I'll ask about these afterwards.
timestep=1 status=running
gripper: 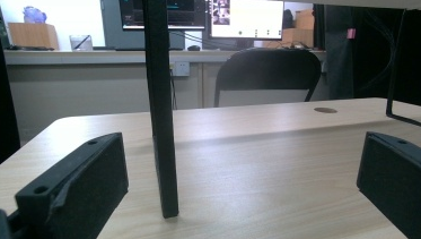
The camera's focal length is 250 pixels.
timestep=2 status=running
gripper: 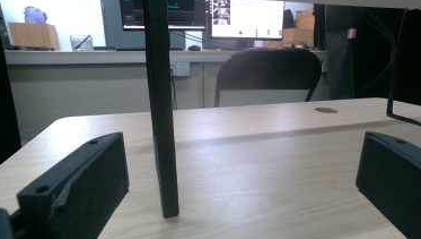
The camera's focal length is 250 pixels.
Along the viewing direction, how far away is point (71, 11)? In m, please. 3.84 m from the camera.
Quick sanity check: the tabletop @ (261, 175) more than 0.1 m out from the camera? yep
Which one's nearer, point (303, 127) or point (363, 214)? Point (363, 214), by the look of it.
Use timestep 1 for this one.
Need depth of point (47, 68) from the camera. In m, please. Close to 1.34 m.
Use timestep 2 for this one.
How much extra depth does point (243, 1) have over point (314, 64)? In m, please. Roughly 0.80 m.
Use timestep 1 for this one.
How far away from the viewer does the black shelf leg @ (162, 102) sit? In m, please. It's 0.17 m away.
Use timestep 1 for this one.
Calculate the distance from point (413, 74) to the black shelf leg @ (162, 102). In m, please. About 1.53 m.
